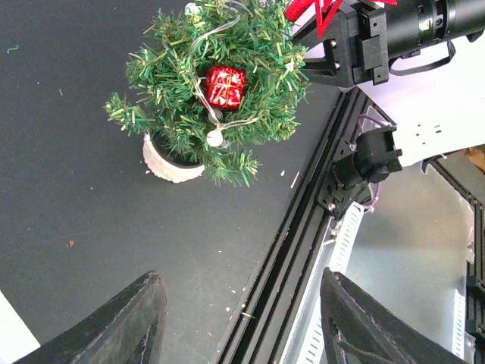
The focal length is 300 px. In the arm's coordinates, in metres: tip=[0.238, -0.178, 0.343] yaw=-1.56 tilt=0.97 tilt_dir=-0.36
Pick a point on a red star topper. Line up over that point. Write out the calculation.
Red star topper: pixel (292, 13)
Where the gripper would land: (119, 310)
Gap right in the image ≈ 0.057 m
Gap up in the image ≈ 0.208 m
Image right, in the arm's axes = (cos(yaw), sin(yaw)) = (cos(-1.56), sin(-1.56)) = (0.011, -1.000)
Image up, in the arm's axes = (-sin(yaw), cos(yaw)) = (1.000, 0.011)
Move = gap right · image right + gap up · image up = 0.057 · (0.011, -1.000) + 0.208 · (1.000, 0.011) = (0.209, -0.055) m
New position = tip + move = (0.238, -0.178) + (0.209, -0.055) = (0.447, -0.233) m
Length of the move = √(0.209² + (-0.055)²) = 0.216 m
Lined up before moving (within 0.02 m)? 0.216 ≥ 0.02, so no
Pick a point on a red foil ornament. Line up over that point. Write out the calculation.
Red foil ornament: pixel (224, 81)
Where the gripper would land: (119, 310)
Gap right in the image ≈ 0.030 m
Gap up in the image ≈ 0.182 m
Image right, in the arm's axes = (cos(yaw), sin(yaw)) = (cos(-1.56), sin(-1.56)) = (0.011, -1.000)
Image up, in the arm's axes = (-sin(yaw), cos(yaw)) = (1.000, 0.011)
Move = gap right · image right + gap up · image up = 0.030 · (0.011, -1.000) + 0.182 · (1.000, 0.011) = (0.182, -0.028) m
New position = tip + move = (0.238, -0.178) + (0.182, -0.028) = (0.420, -0.206) m
Length of the move = √(0.182² + (-0.028)²) = 0.184 m
Lined up before moving (within 0.02 m)? 0.184 ≥ 0.02, so no
